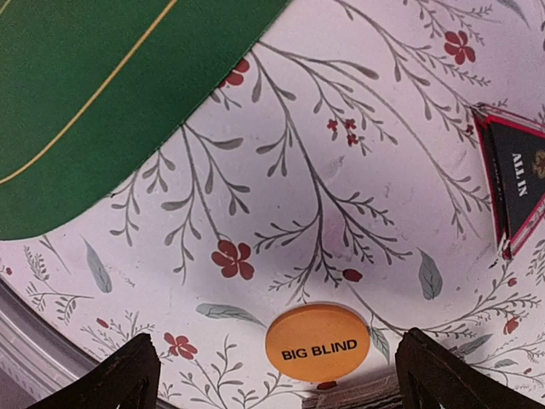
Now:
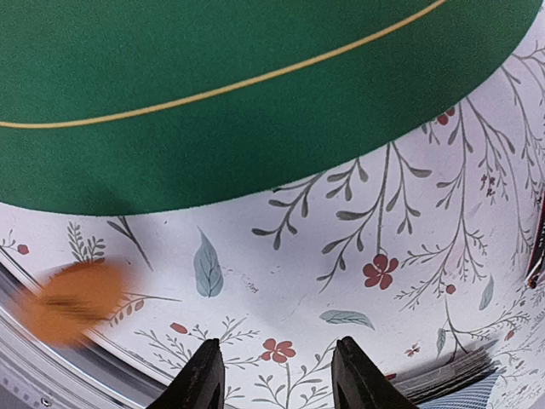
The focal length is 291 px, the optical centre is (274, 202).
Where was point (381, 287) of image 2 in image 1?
[245, 277]
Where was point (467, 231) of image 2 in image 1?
[336, 197]
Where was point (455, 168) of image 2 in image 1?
[275, 125]
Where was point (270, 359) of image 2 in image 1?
[178, 354]
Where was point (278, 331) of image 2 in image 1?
[169, 325]
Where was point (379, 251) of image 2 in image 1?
[219, 237]
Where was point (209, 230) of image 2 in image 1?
[86, 236]
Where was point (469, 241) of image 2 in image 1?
[349, 209]
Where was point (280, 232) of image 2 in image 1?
[127, 230]
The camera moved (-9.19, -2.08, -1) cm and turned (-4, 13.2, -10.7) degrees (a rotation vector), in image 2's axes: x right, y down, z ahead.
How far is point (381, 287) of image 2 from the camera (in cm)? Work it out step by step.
Match in image 1: (245, 277)
Lens distortion: too large to triangulate
Depth: about 12.2 cm
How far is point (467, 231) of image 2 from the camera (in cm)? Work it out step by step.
Match in image 1: (336, 197)
Lens distortion: too large to triangulate
Depth: about 11.6 cm
